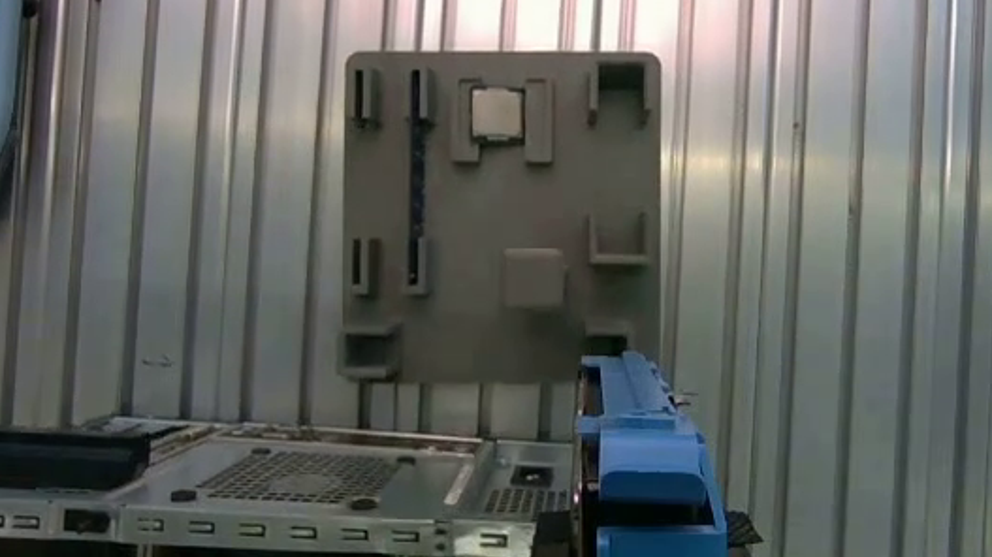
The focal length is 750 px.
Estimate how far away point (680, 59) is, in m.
0.505
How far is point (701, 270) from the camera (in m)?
0.497
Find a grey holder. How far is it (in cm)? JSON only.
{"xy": [503, 224], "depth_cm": 48.8}
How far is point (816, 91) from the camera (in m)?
0.501
